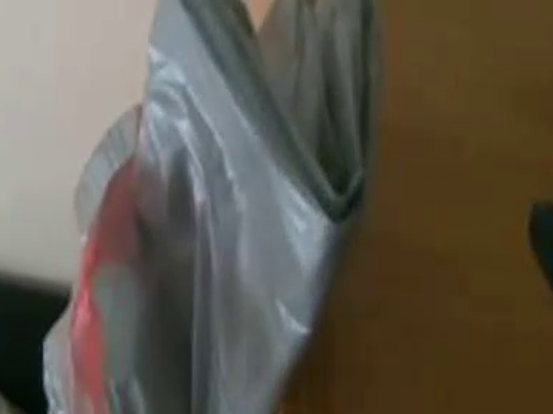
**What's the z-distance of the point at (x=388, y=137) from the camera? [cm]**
20.4 cm

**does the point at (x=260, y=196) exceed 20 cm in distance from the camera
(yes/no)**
no

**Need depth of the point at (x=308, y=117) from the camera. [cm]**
13.1 cm

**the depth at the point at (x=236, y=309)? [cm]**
13.7 cm

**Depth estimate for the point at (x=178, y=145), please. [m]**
0.141 m

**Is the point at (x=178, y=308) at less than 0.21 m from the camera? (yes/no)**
yes

